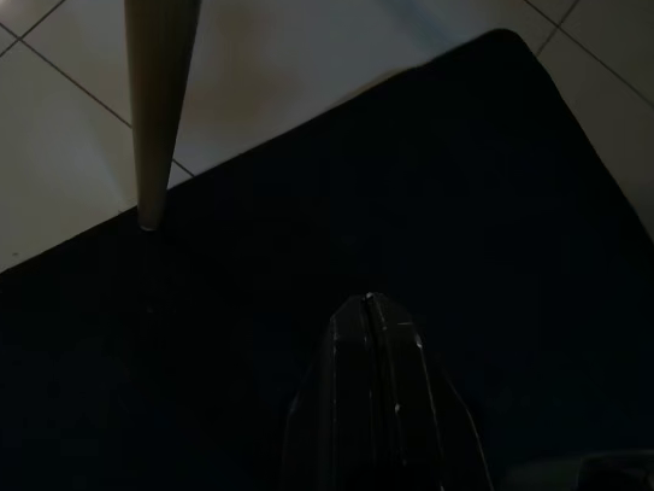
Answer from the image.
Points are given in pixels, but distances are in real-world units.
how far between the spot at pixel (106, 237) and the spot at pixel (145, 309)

Around 10 cm, point to point.

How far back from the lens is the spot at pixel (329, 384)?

Around 8 cm.

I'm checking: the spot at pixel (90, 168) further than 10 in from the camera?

yes

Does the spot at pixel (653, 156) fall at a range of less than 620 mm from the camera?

no

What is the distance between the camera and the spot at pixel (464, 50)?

76 cm.

